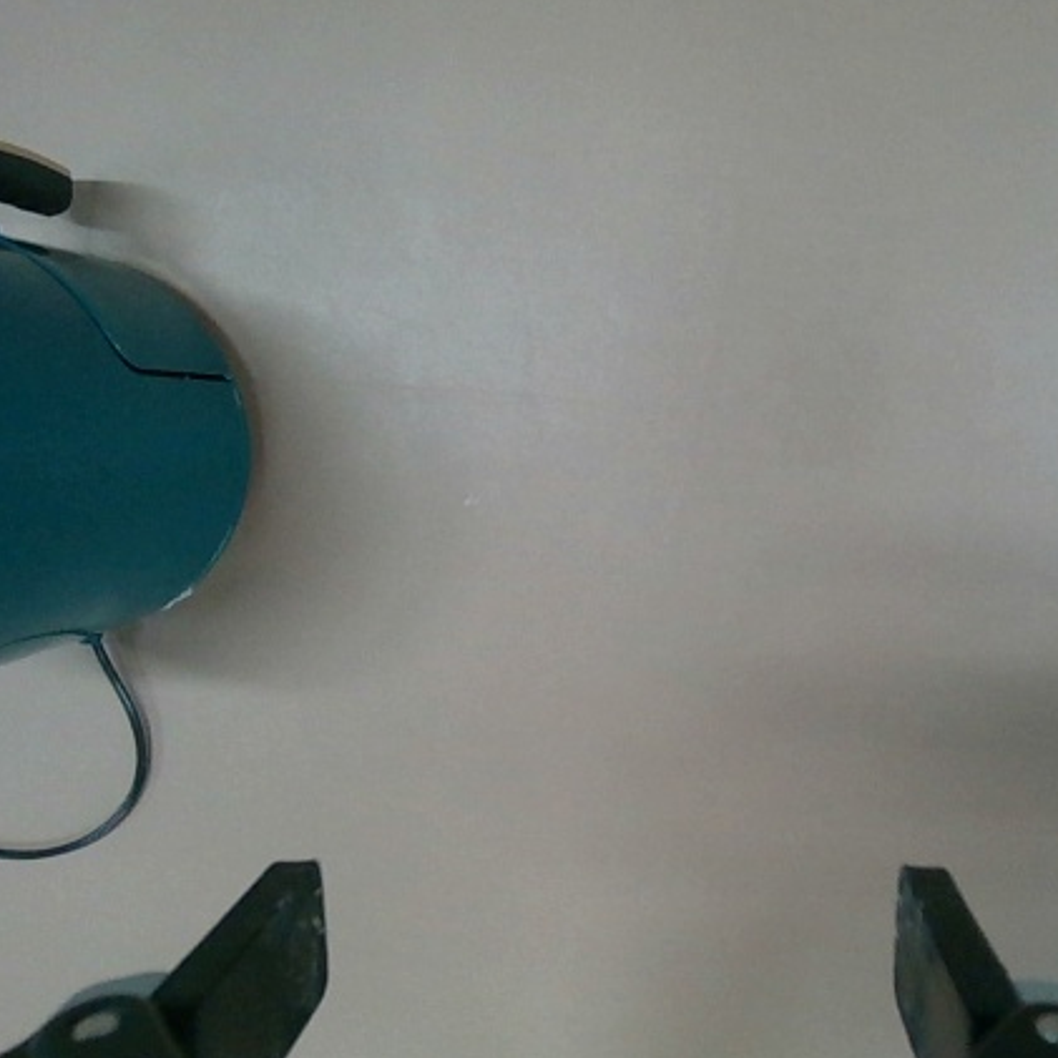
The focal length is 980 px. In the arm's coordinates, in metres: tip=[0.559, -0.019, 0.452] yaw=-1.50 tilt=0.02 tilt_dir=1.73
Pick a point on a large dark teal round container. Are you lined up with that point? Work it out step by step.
Large dark teal round container: at (56, 438)
Going straight down, the gripper lands at: (668, 594)
Error right in the picture ≈ -0.262 m
Error up in the picture ≈ 0.097 m
Picture right, in the arm's axes = (cos(yaw), sin(yaw)) = (cos(-1.50), sin(-1.50)) = (0.071, -0.997)
Picture up, in the arm's axes = (-sin(yaw), cos(yaw)) = (0.997, 0.071)
Move = error right × picture right + error up × picture up = -0.262 × (0.071, -0.997) + 0.097 × (0.997, 0.071) = (0.078, 0.268) m
New position = tip + move = (0.559, -0.019) + (0.078, 0.268) = (0.637, 0.249) m
Length of the move = √(0.078² + 0.268²) = 0.279 m
Lined up (within 0.02 m)? 0.279 ≥ 0.02, so no
